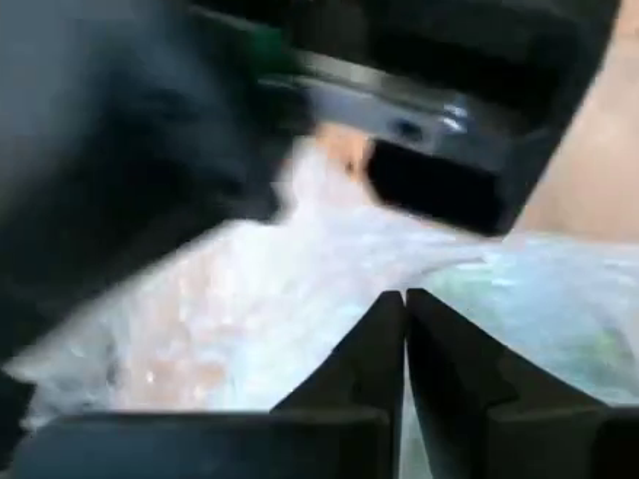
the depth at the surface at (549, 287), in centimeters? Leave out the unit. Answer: 24.4
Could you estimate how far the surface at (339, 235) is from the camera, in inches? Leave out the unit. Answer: 12.7
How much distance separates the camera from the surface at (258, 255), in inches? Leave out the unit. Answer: 13.6
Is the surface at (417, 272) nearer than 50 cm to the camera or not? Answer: Yes.
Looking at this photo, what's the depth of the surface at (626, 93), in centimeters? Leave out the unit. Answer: 28.9
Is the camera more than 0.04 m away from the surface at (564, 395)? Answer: Yes.
